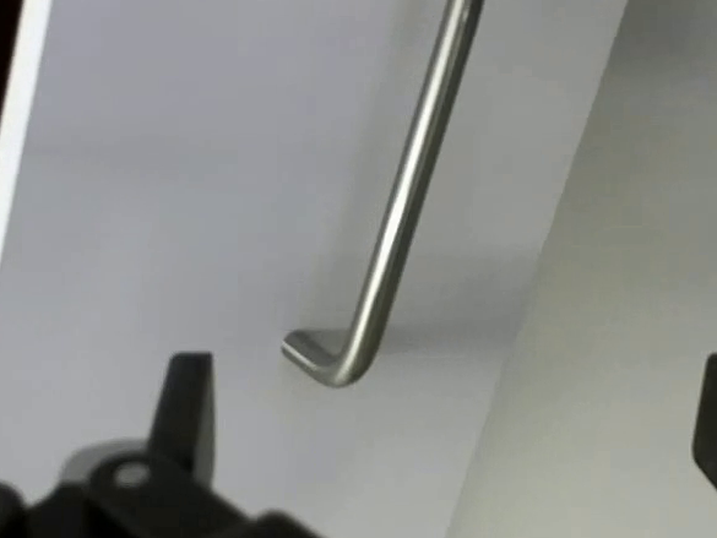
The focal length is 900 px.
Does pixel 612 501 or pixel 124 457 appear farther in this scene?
pixel 612 501

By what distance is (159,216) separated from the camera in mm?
202

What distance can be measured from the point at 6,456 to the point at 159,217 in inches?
2.55

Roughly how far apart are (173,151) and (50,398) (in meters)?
0.063

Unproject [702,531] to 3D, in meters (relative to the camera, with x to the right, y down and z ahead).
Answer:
(0.190, 0.147, 0.517)

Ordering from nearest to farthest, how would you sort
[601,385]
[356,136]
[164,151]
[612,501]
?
[164,151] → [356,136] → [601,385] → [612,501]

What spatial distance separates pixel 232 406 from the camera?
230 millimetres

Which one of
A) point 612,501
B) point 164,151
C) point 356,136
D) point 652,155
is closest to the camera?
point 164,151

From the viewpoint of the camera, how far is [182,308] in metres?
0.212

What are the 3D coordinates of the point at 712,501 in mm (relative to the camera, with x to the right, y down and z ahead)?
(193, 128, 511)

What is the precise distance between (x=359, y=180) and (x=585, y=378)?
0.215 metres

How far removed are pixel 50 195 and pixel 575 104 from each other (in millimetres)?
153

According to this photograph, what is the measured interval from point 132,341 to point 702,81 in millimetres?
277

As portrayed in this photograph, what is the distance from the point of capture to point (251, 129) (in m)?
0.208

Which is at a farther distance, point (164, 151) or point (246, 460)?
point (246, 460)

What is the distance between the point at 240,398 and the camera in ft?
0.757

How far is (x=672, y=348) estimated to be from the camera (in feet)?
1.434

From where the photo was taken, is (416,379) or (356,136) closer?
(356,136)

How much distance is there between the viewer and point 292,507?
0.833 feet

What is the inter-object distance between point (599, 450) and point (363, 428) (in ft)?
0.685

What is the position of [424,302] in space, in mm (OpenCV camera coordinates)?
(18, 9, 257)

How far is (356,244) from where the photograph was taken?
0.236 meters

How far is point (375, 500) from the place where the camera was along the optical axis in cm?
27.2
